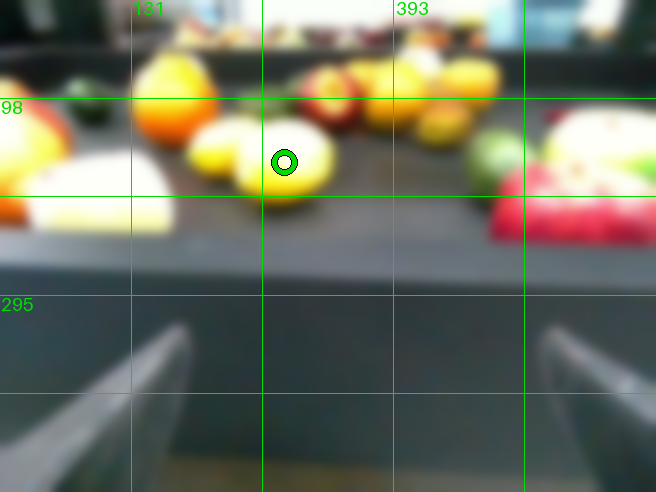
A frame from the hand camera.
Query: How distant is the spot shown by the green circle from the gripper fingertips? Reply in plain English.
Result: About 232 mm.
